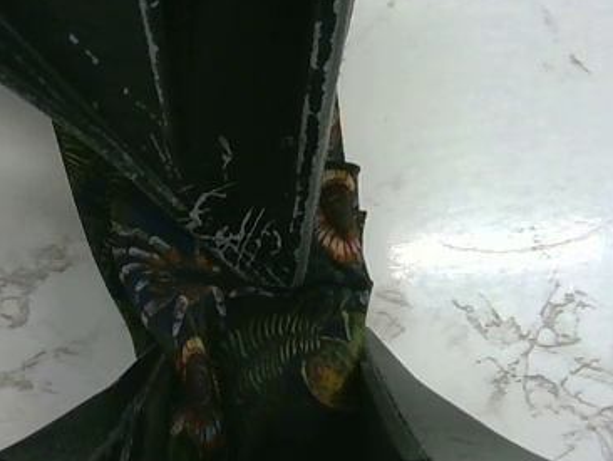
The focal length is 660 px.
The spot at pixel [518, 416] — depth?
15.9 cm
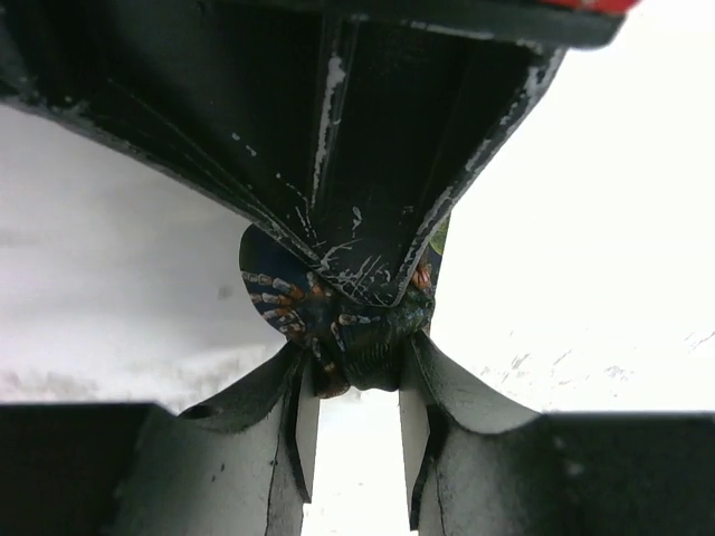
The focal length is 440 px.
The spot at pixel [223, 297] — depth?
14.6 cm
